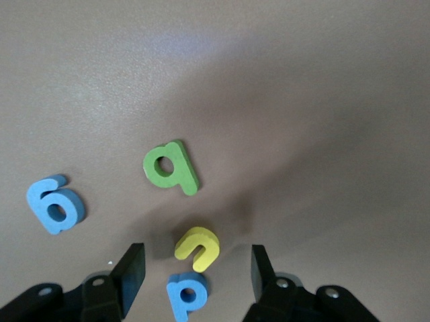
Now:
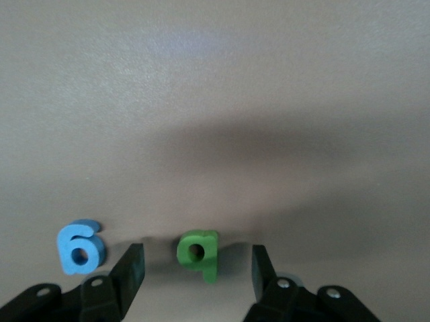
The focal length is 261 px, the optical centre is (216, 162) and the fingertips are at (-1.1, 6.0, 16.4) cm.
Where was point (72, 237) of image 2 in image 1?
[41, 195]
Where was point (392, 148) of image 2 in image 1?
out of view
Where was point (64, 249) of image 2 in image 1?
[39, 210]
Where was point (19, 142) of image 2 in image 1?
out of view
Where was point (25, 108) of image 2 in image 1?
out of view
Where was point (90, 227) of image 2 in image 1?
[54, 180]
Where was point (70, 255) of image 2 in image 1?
[47, 213]
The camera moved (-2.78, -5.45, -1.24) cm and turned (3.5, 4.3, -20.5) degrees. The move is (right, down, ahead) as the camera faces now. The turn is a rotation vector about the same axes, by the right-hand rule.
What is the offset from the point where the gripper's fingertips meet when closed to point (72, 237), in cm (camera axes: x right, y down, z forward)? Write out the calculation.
Same point in image 1: (41, 195)
Lens distortion: small
Without the rotation = (41, 195) rotated by (-3.5, -4.3, 20.5) degrees = (8, 142)
Parallax in y = 142 - 237 = -95 px
Pixels from centre = 142 - 162 = -20 px
Depth = (focal length * move down - pixels from centre * move ahead) / parallax = (261 * (-5.45) - (-20) * (-1.24)) / (-95) = (-1422.45 - 24.8) / (-95) = -1447.25 / (-95) = 15.2 cm
Right of the camera: about -8.5 cm
Down from the camera: about 4.5 cm
Offset = (right, down, depth) - fingertips = (-8.5, 4.5, 15.2) - (-1.1, 6.0, 16.4) = (-7.4, -1.5, -1.2) cm
Between the fingers? no
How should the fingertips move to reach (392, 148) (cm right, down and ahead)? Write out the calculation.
Same point in image 1: out of view, so can't triangulate
Estimated depth: about 15.0 cm
Right of the camera = (x - centre x) * depth / focal length = (392 - 216) * 15.0 / 261 = 10.1 cm
Down from the camera = (y - centre y) * depth / focal length = (148 - 162) * 15.0 / 261 = -0.8 cm
Offset = (right, down, depth) - fingertips = (10.1, -0.8, 15.0) - (-1.1, 6.0, 16.4) = (11.2, -6.8, -1.4) cm
Between the fingers? no
